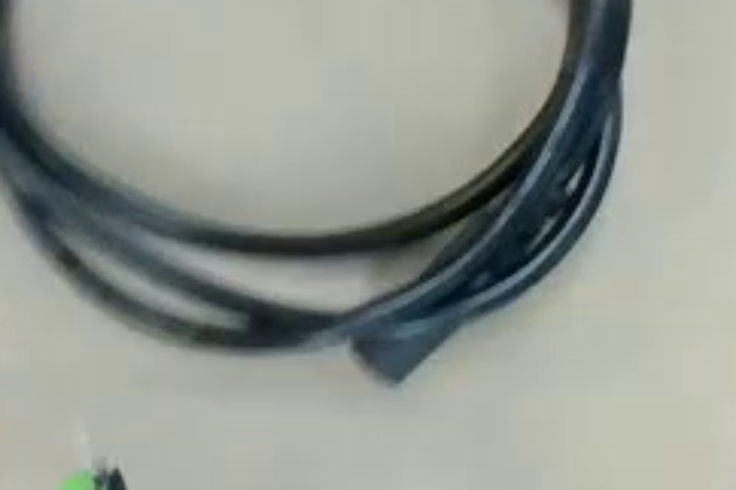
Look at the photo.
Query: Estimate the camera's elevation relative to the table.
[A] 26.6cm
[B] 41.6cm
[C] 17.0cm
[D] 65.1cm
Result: [A] 26.6cm
